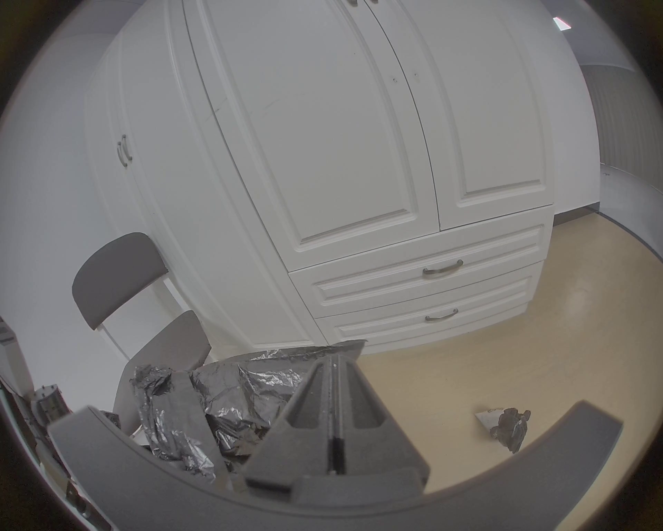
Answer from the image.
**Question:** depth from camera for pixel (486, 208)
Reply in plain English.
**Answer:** Pixel (486, 208) sits 33.0 cm from the camera.

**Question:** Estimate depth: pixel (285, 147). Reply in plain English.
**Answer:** The camera's distance to pixel (285, 147) comes out to 32.0 cm.

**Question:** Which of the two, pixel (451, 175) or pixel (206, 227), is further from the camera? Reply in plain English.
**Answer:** In terms of distance to the camera, between pixel (451, 175) and pixel (206, 227) the larger belongs to pixel (206, 227).

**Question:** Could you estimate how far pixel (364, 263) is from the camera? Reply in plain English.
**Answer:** Pixel (364, 263) sits 43.6 cm from the camera.

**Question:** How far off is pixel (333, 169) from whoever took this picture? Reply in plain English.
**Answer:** The photo places pixel (333, 169) at a depth of 33.8 cm.

